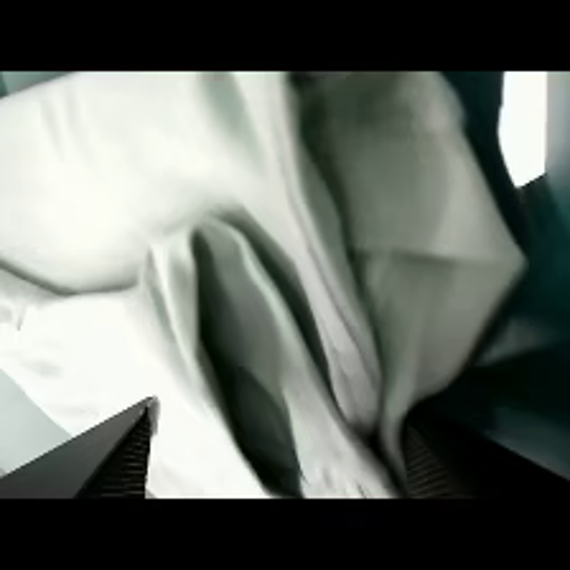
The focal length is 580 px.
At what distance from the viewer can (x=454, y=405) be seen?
6.05 inches

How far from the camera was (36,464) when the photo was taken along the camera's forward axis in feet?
0.400

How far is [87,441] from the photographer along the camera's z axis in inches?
5.25

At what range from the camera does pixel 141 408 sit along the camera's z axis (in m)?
0.159

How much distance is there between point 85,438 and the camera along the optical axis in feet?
0.442

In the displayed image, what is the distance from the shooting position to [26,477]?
0.381 ft

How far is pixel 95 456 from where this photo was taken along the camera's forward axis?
0.126 m

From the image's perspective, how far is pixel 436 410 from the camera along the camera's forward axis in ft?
0.493
